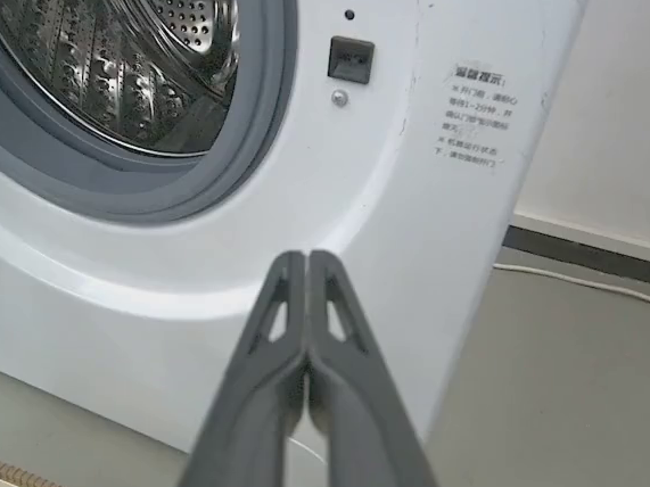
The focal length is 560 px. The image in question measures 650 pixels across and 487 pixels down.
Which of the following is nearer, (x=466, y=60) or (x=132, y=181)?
(x=466, y=60)

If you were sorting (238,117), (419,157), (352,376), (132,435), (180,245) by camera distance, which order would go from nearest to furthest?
(352,376)
(419,157)
(238,117)
(180,245)
(132,435)

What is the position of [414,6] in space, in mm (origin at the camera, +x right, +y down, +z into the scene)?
(41, -110, 259)

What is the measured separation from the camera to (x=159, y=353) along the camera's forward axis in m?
0.48

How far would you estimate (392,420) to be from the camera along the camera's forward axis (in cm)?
7.3

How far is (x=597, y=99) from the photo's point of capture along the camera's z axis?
2.484 ft

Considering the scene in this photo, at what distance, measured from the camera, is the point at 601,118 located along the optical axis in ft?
2.52

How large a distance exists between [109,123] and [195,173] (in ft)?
0.64

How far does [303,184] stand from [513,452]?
475 mm

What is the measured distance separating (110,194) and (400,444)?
390 mm

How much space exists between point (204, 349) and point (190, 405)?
0.310 ft

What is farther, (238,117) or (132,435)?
(132,435)

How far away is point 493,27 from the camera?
23.7 centimetres

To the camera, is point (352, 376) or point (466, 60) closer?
point (352, 376)

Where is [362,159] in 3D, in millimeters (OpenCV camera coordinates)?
(21, -47, 317)

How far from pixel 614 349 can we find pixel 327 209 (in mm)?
606

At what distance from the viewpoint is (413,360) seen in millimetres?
371

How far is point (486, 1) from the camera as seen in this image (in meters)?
0.23

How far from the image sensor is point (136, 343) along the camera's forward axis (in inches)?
19.07

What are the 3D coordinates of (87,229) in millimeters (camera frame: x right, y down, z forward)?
(-196, -12, 448)

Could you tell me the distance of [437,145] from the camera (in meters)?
0.28

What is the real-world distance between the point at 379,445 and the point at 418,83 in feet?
0.72

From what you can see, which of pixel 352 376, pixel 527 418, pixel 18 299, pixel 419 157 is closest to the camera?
pixel 352 376
